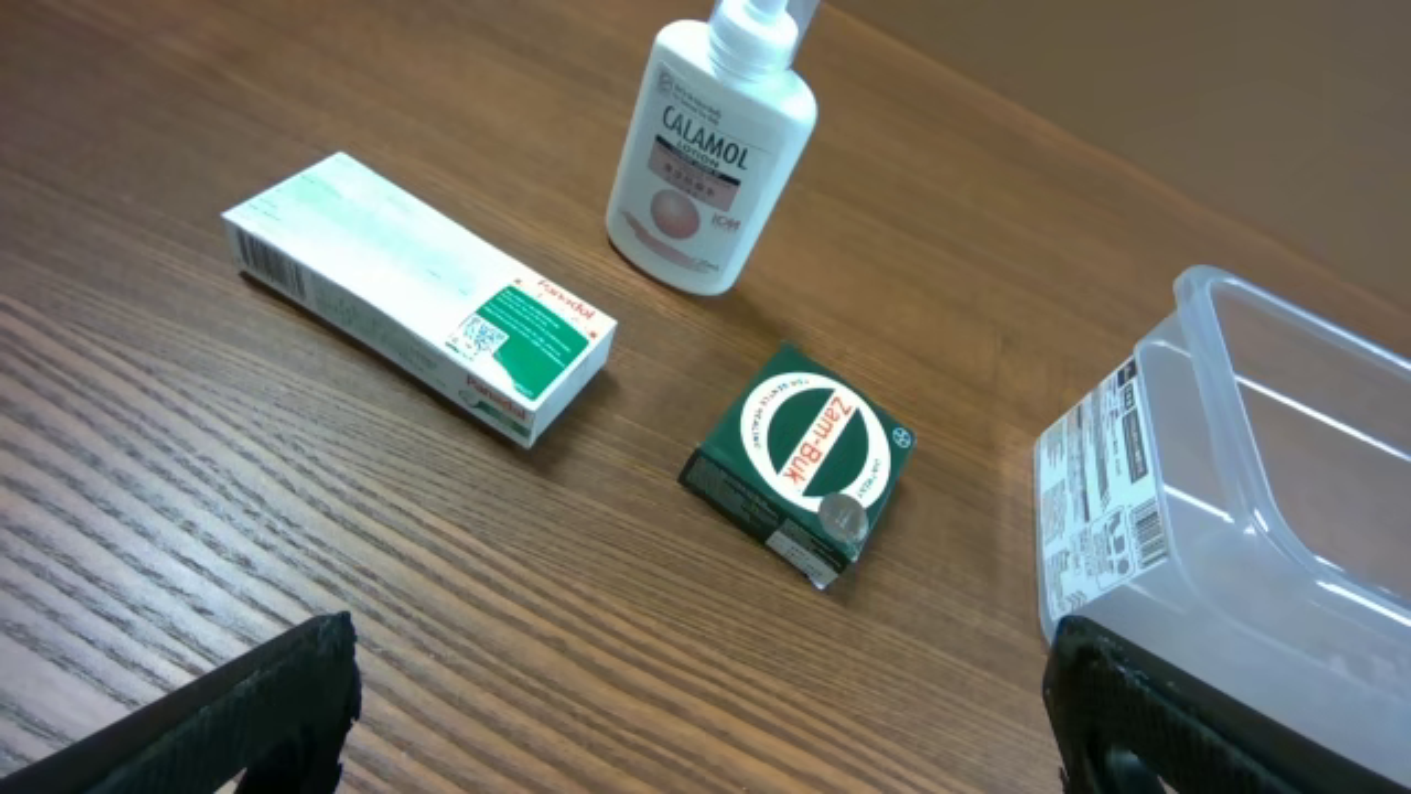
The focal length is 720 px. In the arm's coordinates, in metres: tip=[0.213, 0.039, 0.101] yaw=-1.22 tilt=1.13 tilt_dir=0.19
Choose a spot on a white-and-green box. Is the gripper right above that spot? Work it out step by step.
White-and-green box: pixel (422, 292)
Where the gripper would land: (558, 789)
Error right in the picture: about -0.066 m
Error up in the picture: about 0.134 m
Picture right, in the arm's axes = (cos(yaw), sin(yaw)) = (cos(-1.22), sin(-1.22)) = (0.344, -0.939)
Picture up, in the arm's axes = (-sin(yaw), cos(yaw)) = (0.939, 0.344)
Move = error right * picture right + error up * picture up = -0.066 * (0.344, -0.939) + 0.134 * (0.939, 0.344) = (0.103, 0.108) m
New position = tip + move = (0.213, 0.039) + (0.103, 0.108) = (0.316, 0.147) m
Length of the move = sqrt(0.103^2 + 0.108^2) = 0.149 m
Lined up (within 0.02 m)? 0.149 >= 0.02, so no
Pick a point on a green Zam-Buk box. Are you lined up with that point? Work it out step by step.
Green Zam-Buk box: pixel (805, 455)
Where the gripper would land: (558, 789)
Error right in the picture: about 0.066 m
Error up in the picture: about 0.102 m
Picture right, in the arm's axes = (cos(yaw), sin(yaw)) = (cos(-1.22), sin(-1.22)) = (0.344, -0.939)
Picture up, in the arm's axes = (-sin(yaw), cos(yaw)) = (0.939, 0.344)
Move = error right * picture right + error up * picture up = 0.066 * (0.344, -0.939) + 0.102 * (0.939, 0.344) = (0.118, -0.027) m
New position = tip + move = (0.213, 0.039) + (0.118, -0.027) = (0.331, 0.012) m
Length of the move = sqrt(0.118^2 + (-0.027)^2) = 0.121 m
Lined up (within 0.02 m)? 0.121 >= 0.02, so no
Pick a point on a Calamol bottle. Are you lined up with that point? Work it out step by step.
Calamol bottle: pixel (711, 155)
Where the gripper would land: (558, 789)
Error right in the picture: about 0.018 m
Error up in the picture: about 0.192 m
Picture right, in the arm's axes = (cos(yaw), sin(yaw)) = (cos(-1.22), sin(-1.22)) = (0.344, -0.939)
Picture up, in the arm's axes = (-sin(yaw), cos(yaw)) = (0.939, 0.344)
Move = error right * picture right + error up * picture up = 0.018 * (0.344, -0.939) + 0.192 * (0.939, 0.344) = (0.186, 0.049) m
New position = tip + move = (0.213, 0.039) + (0.186, 0.049) = (0.399, 0.088) m
Length of the move = sqrt(0.186^2 + 0.049^2) = 0.192 m
Lined up (within 0.02 m)? 0.192 >= 0.02, so no
